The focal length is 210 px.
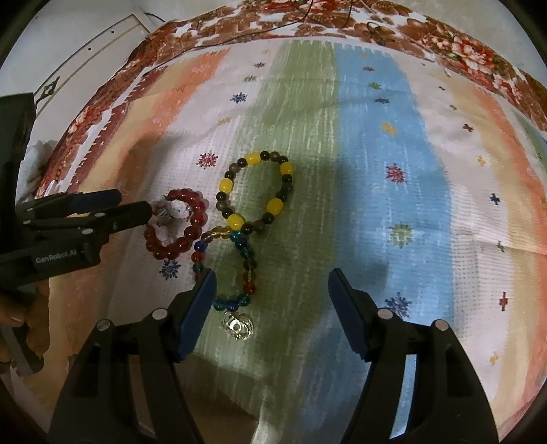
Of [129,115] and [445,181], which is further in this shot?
[129,115]

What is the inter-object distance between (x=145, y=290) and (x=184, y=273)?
4.7cm

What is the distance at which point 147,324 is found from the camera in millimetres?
65

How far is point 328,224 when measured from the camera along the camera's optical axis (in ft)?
0.53

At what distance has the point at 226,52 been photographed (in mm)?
343

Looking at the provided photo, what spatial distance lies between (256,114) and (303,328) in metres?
0.23

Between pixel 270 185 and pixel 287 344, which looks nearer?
pixel 287 344

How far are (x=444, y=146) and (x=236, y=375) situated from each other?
310 mm

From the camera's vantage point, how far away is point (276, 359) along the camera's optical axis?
12.5 centimetres

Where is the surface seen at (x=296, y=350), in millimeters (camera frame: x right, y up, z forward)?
(16, -91, 126)

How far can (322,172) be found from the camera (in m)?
0.18

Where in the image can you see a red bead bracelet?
(181, 235)

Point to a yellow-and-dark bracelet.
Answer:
(254,191)

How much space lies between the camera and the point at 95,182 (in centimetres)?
24.1

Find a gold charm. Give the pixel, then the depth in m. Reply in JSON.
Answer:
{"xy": [237, 324], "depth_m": 0.140}

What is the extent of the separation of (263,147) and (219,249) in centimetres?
11.1

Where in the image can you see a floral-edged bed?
(461,57)

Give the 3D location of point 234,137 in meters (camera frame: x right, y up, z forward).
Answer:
(-0.043, 0.093, 0.217)

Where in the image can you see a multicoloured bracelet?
[239,266]

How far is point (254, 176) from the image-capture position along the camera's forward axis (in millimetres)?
193

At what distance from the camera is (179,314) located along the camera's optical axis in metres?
0.07

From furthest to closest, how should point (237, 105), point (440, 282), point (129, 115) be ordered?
point (129, 115) → point (237, 105) → point (440, 282)
